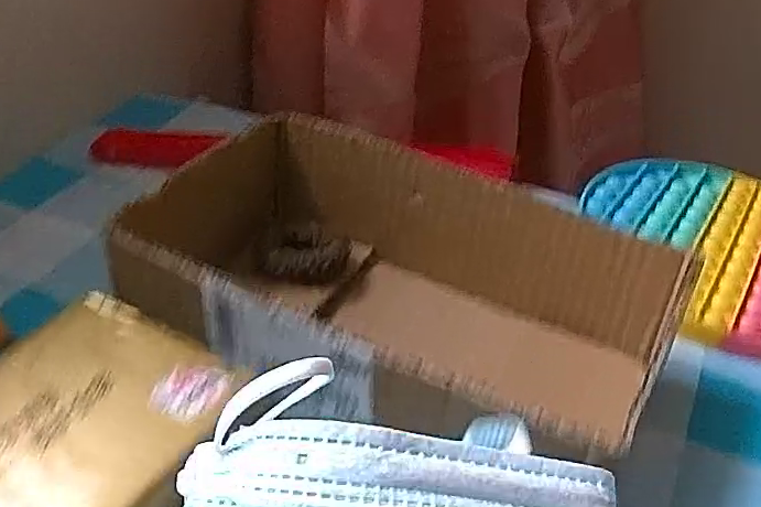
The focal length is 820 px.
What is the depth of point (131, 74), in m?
0.576
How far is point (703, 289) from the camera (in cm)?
42.9
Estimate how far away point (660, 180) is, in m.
0.524
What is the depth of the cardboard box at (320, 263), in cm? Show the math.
Actual span ≈ 24.5 cm
Edge pixels: (138, 200), (653, 380)
Span in the image = sqrt((653 - 138)^2 + (380 - 200)^2) = 546 px
Distance = focal length * actual span / span in the image = 820 * 24.5 / 546 = 36.8 cm
